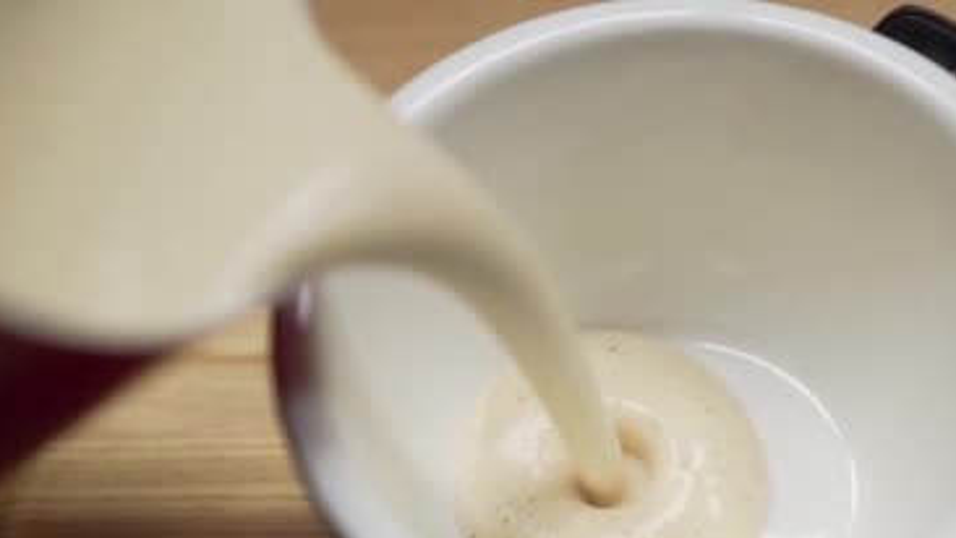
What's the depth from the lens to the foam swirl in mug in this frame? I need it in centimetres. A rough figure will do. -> around 26 cm
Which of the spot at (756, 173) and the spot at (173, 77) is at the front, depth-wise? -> the spot at (173, 77)
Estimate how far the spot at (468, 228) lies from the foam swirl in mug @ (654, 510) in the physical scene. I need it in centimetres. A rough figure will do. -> around 5 cm
